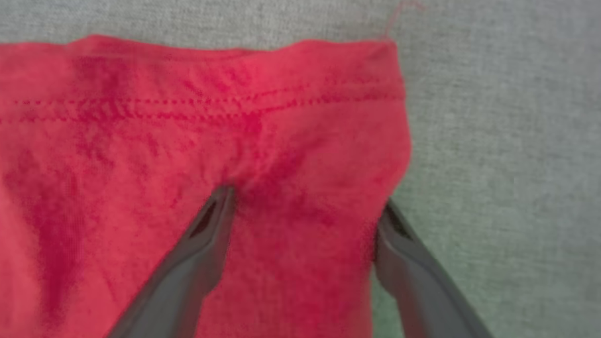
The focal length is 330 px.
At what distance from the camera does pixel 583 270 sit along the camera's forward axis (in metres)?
0.108

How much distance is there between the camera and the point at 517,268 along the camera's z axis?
0.363 feet

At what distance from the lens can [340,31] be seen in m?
0.119

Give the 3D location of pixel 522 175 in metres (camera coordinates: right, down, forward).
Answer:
(0.078, 0.002, 0.112)

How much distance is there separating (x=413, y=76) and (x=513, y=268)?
0.249 ft

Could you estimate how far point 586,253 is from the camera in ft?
0.358

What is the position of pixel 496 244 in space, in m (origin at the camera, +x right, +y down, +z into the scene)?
(0.069, 0.026, 0.112)

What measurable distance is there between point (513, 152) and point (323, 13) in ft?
0.276

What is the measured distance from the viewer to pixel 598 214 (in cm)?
11.0

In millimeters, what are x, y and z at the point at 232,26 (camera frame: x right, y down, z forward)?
(-26, -54, 123)

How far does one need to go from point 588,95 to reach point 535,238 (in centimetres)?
5.4

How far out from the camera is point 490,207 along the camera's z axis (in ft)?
0.369

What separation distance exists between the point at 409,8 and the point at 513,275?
0.101 meters

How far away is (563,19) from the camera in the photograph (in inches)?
4.50

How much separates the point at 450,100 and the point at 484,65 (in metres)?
0.017

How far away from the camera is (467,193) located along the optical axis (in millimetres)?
113

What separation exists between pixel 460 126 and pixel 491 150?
0.044ft

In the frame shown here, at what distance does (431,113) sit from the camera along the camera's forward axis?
0.378ft
